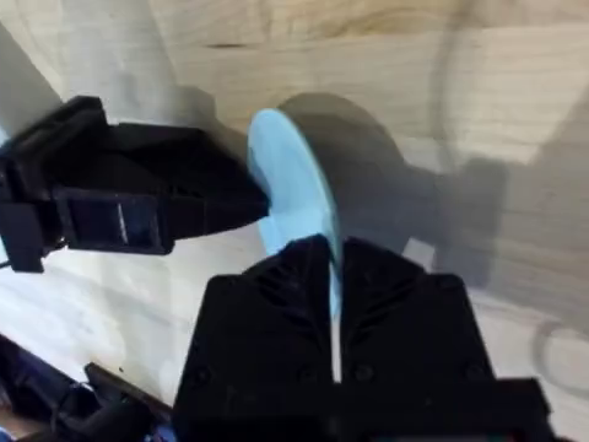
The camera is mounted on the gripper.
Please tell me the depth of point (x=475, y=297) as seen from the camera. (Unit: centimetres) Roughly 22.2cm.
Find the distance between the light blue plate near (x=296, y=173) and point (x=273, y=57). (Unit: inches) Roughly 2.6in.
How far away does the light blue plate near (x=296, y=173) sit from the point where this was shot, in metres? Roughly 0.218m.
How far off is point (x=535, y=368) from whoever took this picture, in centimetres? Roughly 21.8cm.
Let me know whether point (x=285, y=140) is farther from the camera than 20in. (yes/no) No.
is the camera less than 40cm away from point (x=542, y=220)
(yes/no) Yes.
